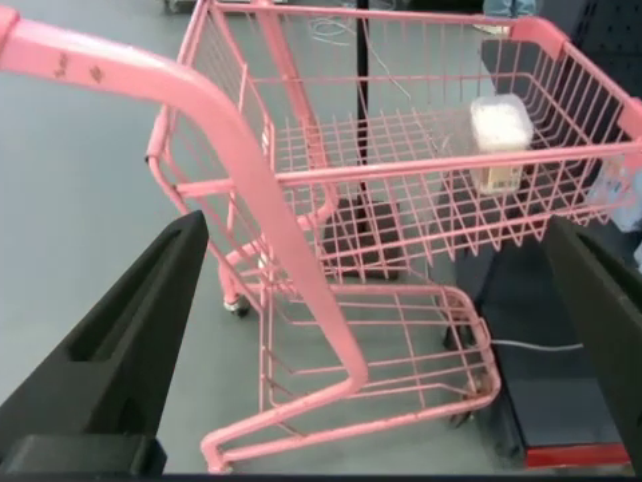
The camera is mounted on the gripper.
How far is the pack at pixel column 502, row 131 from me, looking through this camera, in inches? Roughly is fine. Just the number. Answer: 19
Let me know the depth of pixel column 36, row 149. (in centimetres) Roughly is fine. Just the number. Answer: 168
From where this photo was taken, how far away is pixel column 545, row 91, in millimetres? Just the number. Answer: 608
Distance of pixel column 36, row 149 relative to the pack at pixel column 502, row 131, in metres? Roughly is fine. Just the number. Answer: 1.73
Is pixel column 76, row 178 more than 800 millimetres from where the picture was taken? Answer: yes
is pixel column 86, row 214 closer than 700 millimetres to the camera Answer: no
